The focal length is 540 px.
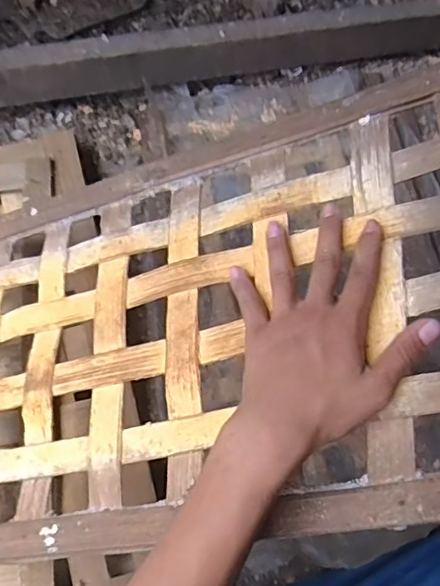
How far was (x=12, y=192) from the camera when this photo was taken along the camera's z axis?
665 millimetres

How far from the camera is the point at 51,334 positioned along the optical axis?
497 millimetres

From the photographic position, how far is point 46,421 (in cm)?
46.5

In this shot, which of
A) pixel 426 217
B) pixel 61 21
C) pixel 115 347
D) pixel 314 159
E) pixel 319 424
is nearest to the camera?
pixel 319 424

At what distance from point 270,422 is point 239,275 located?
14.1cm

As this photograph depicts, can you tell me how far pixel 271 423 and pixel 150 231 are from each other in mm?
240

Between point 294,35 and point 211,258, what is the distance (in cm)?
41.0

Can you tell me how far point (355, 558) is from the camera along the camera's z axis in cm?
44.5

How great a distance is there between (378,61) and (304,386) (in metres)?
0.62

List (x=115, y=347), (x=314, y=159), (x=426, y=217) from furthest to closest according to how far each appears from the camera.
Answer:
(x=314, y=159)
(x=115, y=347)
(x=426, y=217)

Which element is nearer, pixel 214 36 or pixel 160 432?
pixel 160 432

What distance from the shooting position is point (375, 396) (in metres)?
0.32

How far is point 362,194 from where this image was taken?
16.18 inches

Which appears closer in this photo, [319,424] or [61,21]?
[319,424]

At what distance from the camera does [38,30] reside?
2.691 feet

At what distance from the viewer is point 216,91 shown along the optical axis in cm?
76.2

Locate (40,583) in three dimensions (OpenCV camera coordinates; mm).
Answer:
(-158, 256, 466)

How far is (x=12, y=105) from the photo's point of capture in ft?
2.40

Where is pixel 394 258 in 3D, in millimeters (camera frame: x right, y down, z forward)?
(123, -23, 377)

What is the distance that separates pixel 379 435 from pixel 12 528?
0.989ft

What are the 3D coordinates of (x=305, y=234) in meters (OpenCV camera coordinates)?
(0.067, -0.043, 0.422)

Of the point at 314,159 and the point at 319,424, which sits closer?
the point at 319,424

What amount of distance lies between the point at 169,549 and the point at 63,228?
1.146 ft
